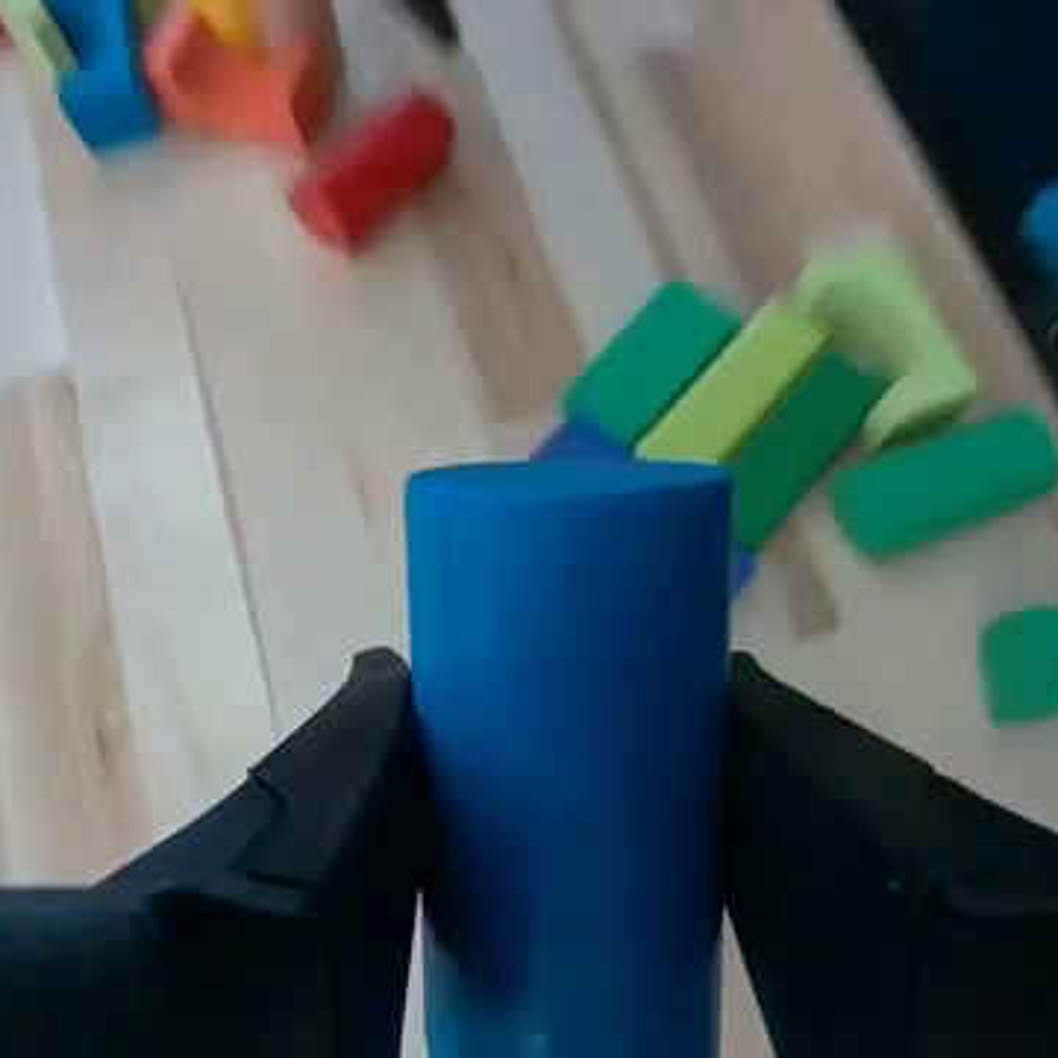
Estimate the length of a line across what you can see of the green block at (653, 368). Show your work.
Physical size ≈ 2.8 cm
Edge pixels: (618, 336), (679, 392)
Size in the image = √((679 - 618)² + (392 - 336)²) = 83 px
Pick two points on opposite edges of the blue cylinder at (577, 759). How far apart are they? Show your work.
Physical size ≈ 2.7 cm
Edge pixels: (430, 759), (721, 759)
Size in the image = 721 - 430 = 291 px
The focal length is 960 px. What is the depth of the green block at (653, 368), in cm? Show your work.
Depth = focal length · physical size / size in the image = 960 · 2.8 / 83 = 32.4 cm
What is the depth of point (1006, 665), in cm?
27.1
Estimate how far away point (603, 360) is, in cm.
31.5
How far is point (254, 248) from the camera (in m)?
0.35
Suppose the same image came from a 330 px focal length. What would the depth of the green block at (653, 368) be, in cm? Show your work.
Depth = focal length · physical size / size in the image = 330 · 2.8 / 83 = 11.1 cm
